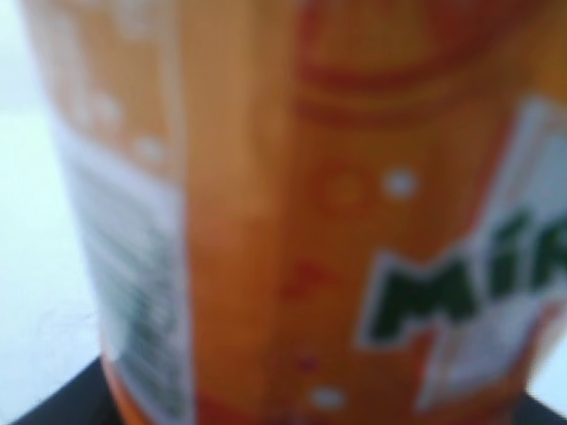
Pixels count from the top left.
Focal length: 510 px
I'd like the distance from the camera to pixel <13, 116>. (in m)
0.291
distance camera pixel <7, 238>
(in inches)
8.4
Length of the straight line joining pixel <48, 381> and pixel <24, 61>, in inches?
10.3
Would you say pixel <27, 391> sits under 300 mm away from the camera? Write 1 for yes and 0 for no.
1
